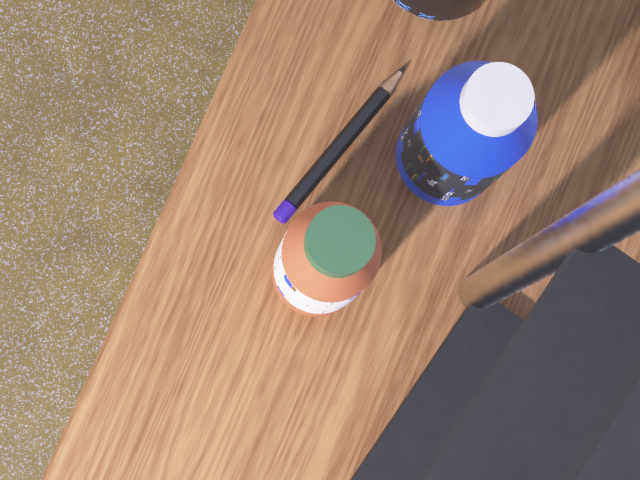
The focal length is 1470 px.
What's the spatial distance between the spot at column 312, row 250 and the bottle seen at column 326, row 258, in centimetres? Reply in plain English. I get 0.7 cm.
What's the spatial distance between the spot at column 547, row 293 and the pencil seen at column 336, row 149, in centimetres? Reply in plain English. I get 22.4 cm.
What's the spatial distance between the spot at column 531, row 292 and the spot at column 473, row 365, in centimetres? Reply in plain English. I get 5.2 cm.
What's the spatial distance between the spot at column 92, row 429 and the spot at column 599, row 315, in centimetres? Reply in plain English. I get 28.2 cm.
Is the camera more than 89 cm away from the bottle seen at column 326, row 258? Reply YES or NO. NO
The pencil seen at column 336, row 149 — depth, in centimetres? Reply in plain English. Its depth is about 73.5 cm.
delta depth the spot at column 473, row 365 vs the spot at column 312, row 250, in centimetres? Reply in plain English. 9.6 cm farther.
